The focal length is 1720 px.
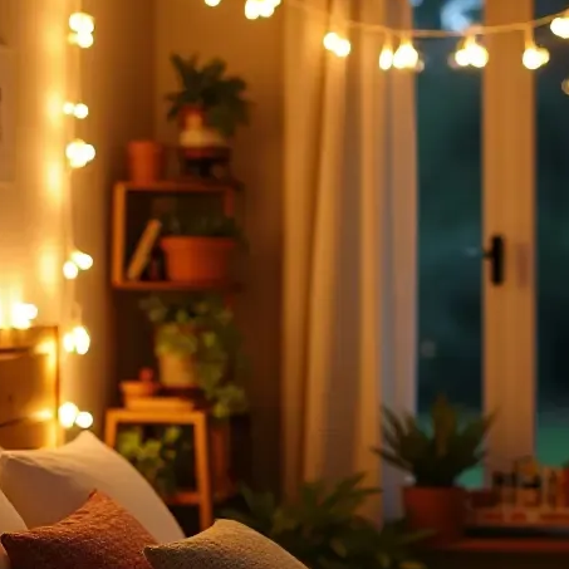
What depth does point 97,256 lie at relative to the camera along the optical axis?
5287mm

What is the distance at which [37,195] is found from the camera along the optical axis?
4.73 m

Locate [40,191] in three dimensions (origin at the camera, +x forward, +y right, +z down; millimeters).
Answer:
(4763, -670, -255)

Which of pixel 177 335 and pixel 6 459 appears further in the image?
pixel 177 335

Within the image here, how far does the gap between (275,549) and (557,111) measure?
2.69m

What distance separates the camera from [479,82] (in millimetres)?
5781

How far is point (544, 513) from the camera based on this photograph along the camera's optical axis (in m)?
5.51

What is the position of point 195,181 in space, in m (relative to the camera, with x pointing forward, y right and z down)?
(5.34, -0.28, -0.32)

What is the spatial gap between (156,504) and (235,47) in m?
2.16

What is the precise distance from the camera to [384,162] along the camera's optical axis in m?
5.55

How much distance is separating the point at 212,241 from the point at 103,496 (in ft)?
5.56

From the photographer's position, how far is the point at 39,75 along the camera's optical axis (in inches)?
187

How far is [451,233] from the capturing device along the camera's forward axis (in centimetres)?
575

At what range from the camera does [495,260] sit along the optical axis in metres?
5.70

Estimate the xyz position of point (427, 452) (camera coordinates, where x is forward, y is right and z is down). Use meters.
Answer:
(5.40, 0.45, 0.53)

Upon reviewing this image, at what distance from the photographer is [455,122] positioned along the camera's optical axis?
5.78m

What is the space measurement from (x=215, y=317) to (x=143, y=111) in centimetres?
86

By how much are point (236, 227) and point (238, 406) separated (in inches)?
21.5

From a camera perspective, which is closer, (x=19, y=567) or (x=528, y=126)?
(x=19, y=567)

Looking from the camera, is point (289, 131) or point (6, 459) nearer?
point (6, 459)

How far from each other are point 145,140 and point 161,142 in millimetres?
55
